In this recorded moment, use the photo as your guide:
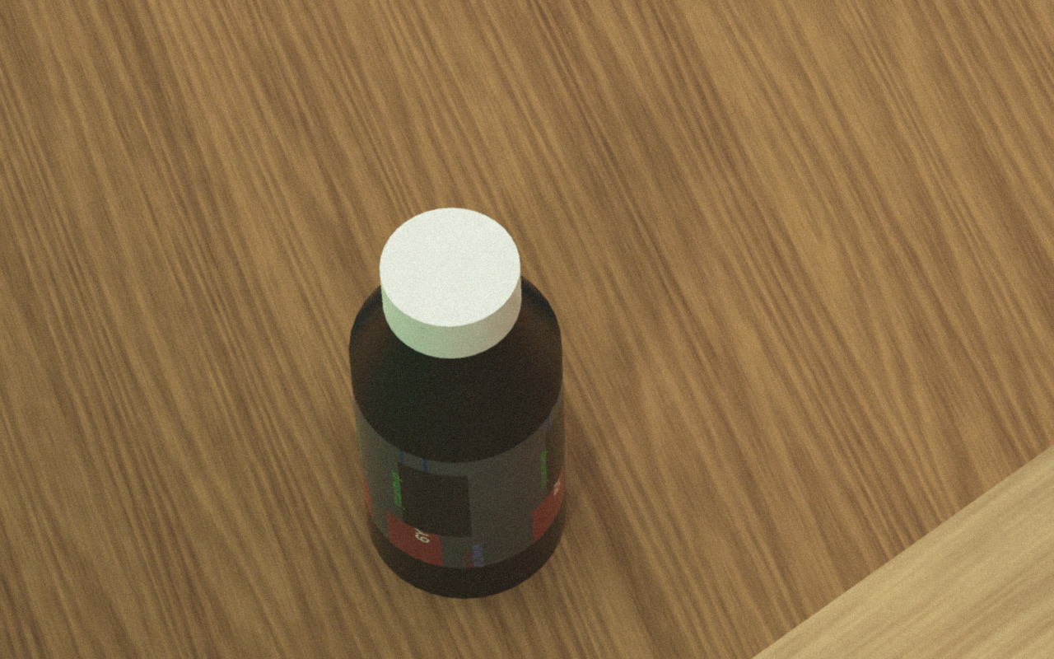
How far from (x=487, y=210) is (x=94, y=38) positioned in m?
0.11

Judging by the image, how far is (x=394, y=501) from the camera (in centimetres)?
94.8

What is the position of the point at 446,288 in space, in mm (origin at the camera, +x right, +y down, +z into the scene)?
(-17, -9, 896)

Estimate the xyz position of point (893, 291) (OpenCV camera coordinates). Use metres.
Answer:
(0.089, -0.009, 1.019)

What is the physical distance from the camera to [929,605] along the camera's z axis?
573 millimetres

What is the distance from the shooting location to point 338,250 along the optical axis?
1028 millimetres

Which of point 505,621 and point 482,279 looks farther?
point 505,621

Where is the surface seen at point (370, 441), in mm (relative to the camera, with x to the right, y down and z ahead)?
(-35, 25, 935)

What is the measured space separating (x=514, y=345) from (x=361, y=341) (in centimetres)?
3.6

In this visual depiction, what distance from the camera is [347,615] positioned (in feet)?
3.20

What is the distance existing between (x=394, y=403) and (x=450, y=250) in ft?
0.12

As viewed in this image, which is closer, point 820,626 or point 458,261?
point 820,626

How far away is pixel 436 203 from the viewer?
103.5 cm

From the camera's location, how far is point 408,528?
0.95 meters

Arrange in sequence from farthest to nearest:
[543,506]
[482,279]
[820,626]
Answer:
[543,506]
[482,279]
[820,626]

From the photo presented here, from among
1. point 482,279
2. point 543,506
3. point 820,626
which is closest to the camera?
point 820,626

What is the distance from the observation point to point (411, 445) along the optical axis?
36.25 inches

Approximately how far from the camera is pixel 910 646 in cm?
56.9

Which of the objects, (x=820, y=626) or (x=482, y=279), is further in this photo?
(x=482, y=279)

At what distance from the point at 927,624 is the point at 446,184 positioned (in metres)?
0.48

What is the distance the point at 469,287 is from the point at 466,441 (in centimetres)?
3.9

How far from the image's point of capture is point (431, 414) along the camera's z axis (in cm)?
91.2

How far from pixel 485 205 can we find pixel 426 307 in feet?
0.47
